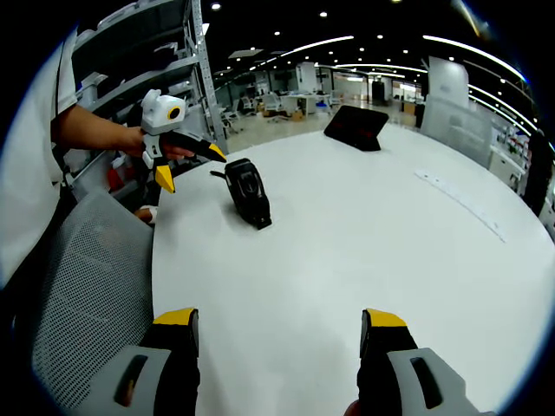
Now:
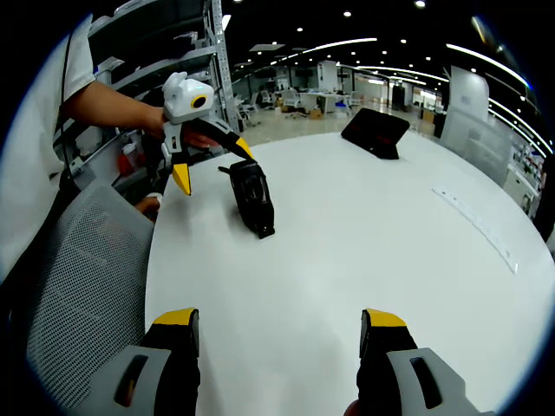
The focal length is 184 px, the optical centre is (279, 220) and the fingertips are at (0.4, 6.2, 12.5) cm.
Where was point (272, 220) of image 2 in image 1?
[269, 212]
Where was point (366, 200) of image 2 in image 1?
[354, 190]
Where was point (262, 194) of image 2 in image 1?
[257, 189]
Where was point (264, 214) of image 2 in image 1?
[260, 207]
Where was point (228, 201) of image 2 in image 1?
[224, 200]
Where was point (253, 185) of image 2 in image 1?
[249, 181]
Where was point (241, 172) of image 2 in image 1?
[236, 170]
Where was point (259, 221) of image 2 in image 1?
[257, 213]
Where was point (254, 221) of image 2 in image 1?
[252, 214]
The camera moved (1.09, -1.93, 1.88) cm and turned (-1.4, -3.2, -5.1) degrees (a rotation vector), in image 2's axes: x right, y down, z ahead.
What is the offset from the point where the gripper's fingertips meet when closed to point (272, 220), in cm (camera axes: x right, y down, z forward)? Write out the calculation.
Match in image 1: (269, 212)
Lens distortion: small
Without the rotation = (269, 212) rotated by (1.4, 3.2, 5.1) degrees = (280, 207)
Parallax in y = 207 - 220 = -13 px
Pixels from centre = 207 - 220 = -13 px
Depth = (focal length * move down - pixels from centre * move ahead) / parallax = (184 * (-1.93) - (-13) * 1.88) / (-13) = (-355.12 - (-24.44)) / (-13) = -330.68 / (-13) = 25.4 cm
Right of the camera = (x - centre x) * depth / focal length = (272 - 279) * 25.4 / 184 = -1.0 cm
Down from the camera = (y - centre y) * depth / focal length = (220 - 220) * 25.4 / 184 = 0.0 cm
Offset = (right, down, depth) - fingertips = (-1.0, 0.0, 25.4) - (0.4, 6.2, 12.5) = (-1.4, -6.2, 12.9) cm
Between the fingers? no
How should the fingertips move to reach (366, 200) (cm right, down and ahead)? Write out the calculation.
Match in image 1: (354, 190)
Lens distortion: small
Without the rotation = (354, 190) rotated by (1.4, 3.2, 5.1) degrees = (369, 192)
Parallax in y = 192 - 200 = -8 px, too small to triangulate
Depth ~ 28.8 cm
Right of the camera ~ 14.7 cm
Down from the camera ~ -3.3 cm
Offset = (right, down, depth) - fingertips = (14.7, -3.3, 28.8) - (0.4, 6.2, 12.5) = (14.3, -9.5, 16.3) cm
Between the fingers? no
